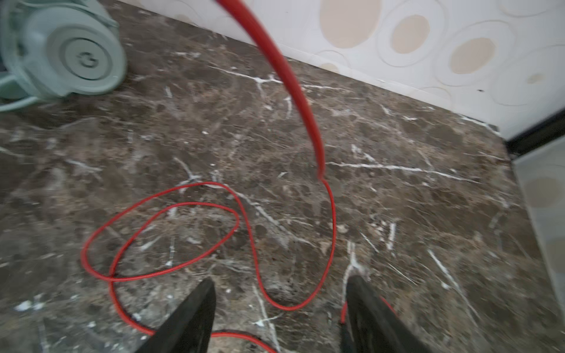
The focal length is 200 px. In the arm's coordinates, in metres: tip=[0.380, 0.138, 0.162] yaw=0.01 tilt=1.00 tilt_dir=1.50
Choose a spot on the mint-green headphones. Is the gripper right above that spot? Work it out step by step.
Mint-green headphones: pixel (61, 50)
Going straight down, the gripper lands at: (264, 293)
Offset right in the picture ≈ -0.269 m
Offset up in the picture ≈ 0.252 m
Picture right, in the arm's axes = (cos(yaw), sin(yaw)) = (cos(0.01), sin(0.01)) = (1.000, 0.010)
Picture up, in the arm's axes = (-sin(yaw), cos(yaw)) = (-0.010, 1.000)
Move = offset right · picture right + offset up · picture up = -0.269 · (1.000, 0.010) + 0.252 · (-0.010, 1.000) = (-0.272, 0.249) m
Goal = tip + move = (0.380, 0.138) + (-0.272, 0.249) = (0.108, 0.387) m
Length of the move = √((-0.272)² + 0.249²) = 0.369 m
Lined up (within 0.02 m)? 0.369 ≥ 0.02, so no
